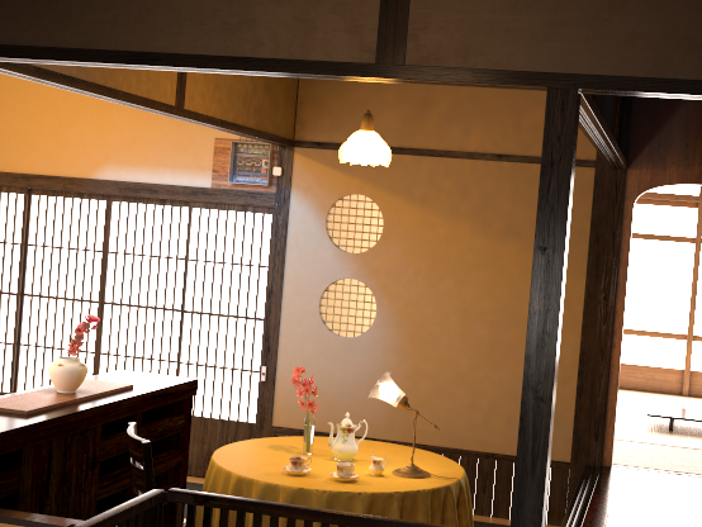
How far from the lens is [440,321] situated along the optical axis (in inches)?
306

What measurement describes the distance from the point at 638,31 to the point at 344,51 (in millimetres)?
1005

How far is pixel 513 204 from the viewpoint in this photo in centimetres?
762

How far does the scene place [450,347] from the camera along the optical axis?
776cm

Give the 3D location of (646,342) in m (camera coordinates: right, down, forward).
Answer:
(4.13, 1.11, 15.44)

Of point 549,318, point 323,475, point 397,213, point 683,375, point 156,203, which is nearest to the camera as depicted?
point 549,318

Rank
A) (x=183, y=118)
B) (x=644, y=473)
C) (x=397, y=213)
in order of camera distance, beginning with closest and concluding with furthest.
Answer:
(x=183, y=118)
(x=644, y=473)
(x=397, y=213)

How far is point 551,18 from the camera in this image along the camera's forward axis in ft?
12.1

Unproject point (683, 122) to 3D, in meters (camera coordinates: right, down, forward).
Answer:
(2.20, -0.94, 7.30)

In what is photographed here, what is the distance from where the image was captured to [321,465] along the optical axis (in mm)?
5751

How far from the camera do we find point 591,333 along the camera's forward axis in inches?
295

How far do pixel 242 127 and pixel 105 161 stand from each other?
5.82ft

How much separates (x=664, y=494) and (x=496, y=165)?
2452 mm

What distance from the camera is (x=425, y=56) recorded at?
12.5 feet

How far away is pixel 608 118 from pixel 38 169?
15.6 feet

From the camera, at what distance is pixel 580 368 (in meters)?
7.50

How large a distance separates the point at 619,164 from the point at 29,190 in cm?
447

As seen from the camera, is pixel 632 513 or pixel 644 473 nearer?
pixel 632 513

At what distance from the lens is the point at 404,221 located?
7840 mm

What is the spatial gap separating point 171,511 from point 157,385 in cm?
219

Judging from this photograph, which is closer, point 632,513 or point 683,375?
point 632,513

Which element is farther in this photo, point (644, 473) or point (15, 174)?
point (15, 174)

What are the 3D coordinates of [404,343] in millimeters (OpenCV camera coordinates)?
(379, 562, 7854)
